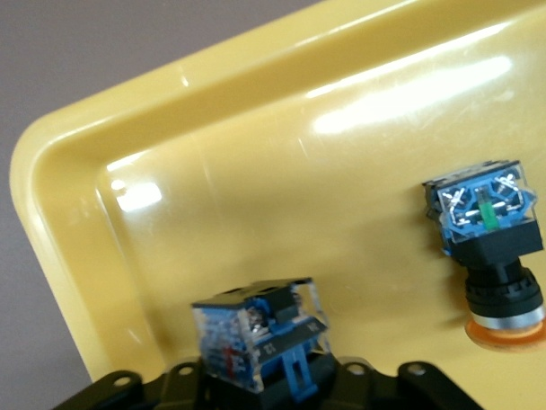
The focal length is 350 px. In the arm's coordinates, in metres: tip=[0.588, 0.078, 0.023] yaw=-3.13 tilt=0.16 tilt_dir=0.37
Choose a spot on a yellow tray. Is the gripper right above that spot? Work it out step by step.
Yellow tray: at (272, 155)
Where the gripper would land: (277, 316)
Error right in the picture: about 0.000 m
Error up in the picture: about 0.088 m
Picture right, in the arm's axes = (cos(yaw), sin(yaw)) = (cos(-3.13), sin(-3.13)) = (-1.000, -0.012)
Picture up, in the arm's axes = (-sin(yaw), cos(yaw)) = (0.012, -1.000)
Move = error right * picture right + error up * picture up = 0.000 * (-1.000, -0.012) + 0.088 * (0.012, -1.000) = (0.001, -0.088) m
New position = tip + move = (0.588, 0.078) + (0.001, -0.088) = (0.589, -0.010) m
Distance to move = sqrt(0.001^2 + (-0.088)^2) = 0.088 m
Lined up (within 0.02 m)? 0.088 >= 0.02, so no
